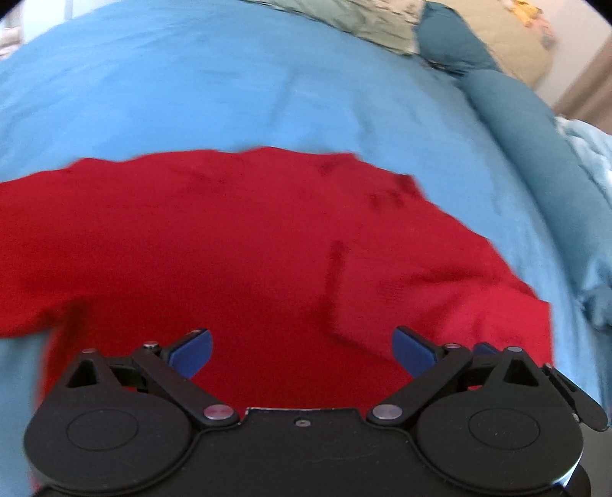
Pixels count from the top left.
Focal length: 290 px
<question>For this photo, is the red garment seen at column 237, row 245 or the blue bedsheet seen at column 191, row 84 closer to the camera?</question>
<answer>the red garment</answer>
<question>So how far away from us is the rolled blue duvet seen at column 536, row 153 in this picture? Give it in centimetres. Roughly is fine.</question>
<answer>about 49 centimetres</answer>
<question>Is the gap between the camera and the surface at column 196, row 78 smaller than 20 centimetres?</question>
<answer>no</answer>
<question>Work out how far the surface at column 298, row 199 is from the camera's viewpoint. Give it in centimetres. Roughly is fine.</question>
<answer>about 24 centimetres</answer>
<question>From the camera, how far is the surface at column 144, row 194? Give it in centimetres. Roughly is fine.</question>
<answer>about 19 centimetres</answer>
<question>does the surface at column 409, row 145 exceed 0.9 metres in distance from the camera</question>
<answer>no</answer>
